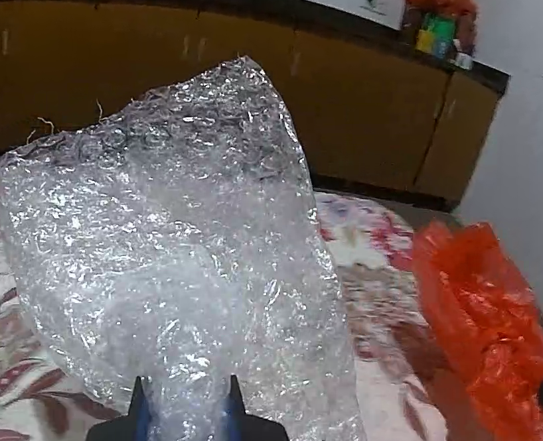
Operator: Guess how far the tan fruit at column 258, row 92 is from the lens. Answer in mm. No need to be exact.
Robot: I don't see any tan fruit in this image.
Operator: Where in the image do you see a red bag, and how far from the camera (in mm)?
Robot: column 482, row 315, 232 millimeters
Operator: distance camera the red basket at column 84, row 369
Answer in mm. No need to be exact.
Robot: I don't see any red basket in this image.
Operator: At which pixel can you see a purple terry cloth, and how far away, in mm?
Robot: I'd need a view that shows the purple terry cloth, and this one doesn't.
